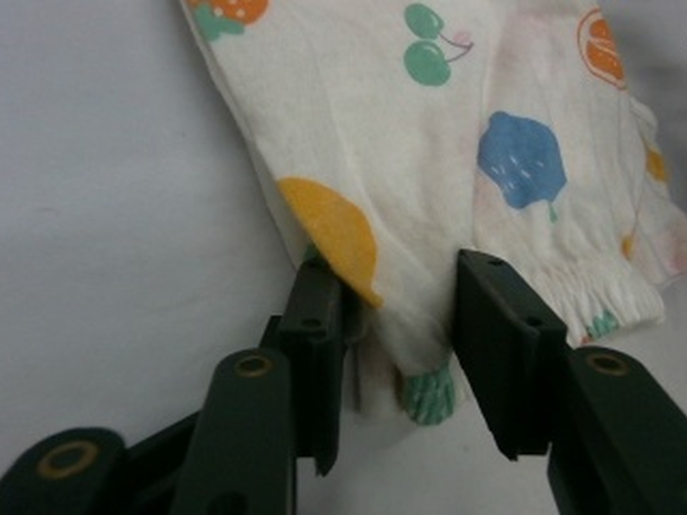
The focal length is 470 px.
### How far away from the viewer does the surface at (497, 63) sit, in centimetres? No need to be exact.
about 14 centimetres

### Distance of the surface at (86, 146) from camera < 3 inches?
no

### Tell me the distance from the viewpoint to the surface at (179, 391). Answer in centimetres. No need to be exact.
about 10 centimetres

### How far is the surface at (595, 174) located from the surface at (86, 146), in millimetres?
about 134 millimetres

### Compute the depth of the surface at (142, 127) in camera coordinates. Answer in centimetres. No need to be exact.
about 10 centimetres

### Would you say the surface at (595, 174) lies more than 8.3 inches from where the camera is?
no

